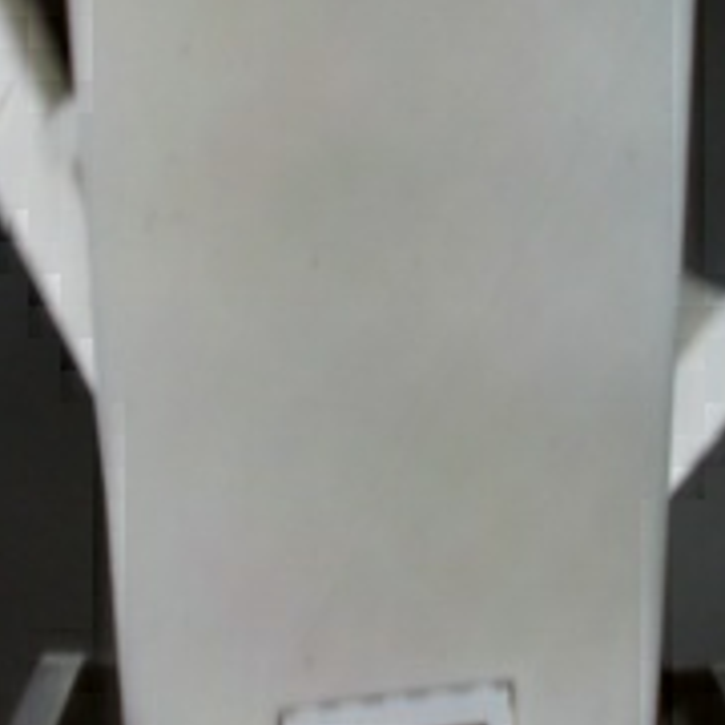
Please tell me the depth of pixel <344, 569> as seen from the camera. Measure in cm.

Pixel <344, 569> has a depth from the camera of 6.7 centimeters.

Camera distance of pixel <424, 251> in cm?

Looking through the camera, pixel <424, 251> is about 6.4 centimeters away.

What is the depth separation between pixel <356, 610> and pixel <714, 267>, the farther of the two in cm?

The depth of pixel <714, 267> minus the depth of pixel <356, 610> comes out to 16.5 centimeters.

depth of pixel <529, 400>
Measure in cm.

The distance from the camera to pixel <529, 400> is 6.6 centimeters.

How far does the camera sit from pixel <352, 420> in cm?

Pixel <352, 420> lies at roughly 6.5 centimeters from the camera.

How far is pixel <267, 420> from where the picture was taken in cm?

Pixel <267, 420> is at a depth of 6.5 centimeters.

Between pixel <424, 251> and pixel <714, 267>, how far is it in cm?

As the crow flies, pixel <714, 267> to pixel <424, 251> is 20.9 centimeters.

